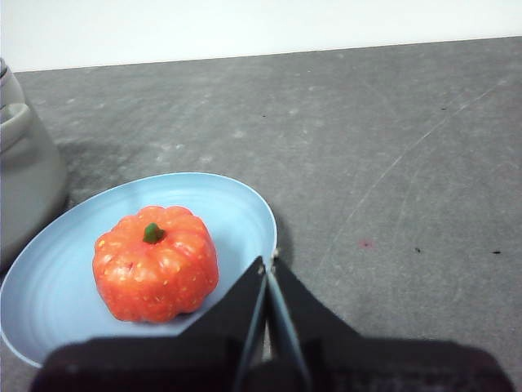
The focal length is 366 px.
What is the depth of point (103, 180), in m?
0.41
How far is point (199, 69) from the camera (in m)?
0.72
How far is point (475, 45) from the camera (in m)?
0.63
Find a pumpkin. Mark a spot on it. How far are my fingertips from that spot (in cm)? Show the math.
Where the fingertips would meet: pixel (267, 266), depth ≈ 13.4 cm
Pumpkin: pixel (156, 263), depth ≈ 22.2 cm
Forward = object depth - fingertip depth = 22.2 - 13.4 = 8.8 cm
Right of the fingertips ≈ -6.7 cm
Down from the fingertips ≈ 1.5 cm
Straight-line distance = √(forward² + right² + down²) = √(8.8² + (-6.7)² + 1.5²) = 11.2 cm
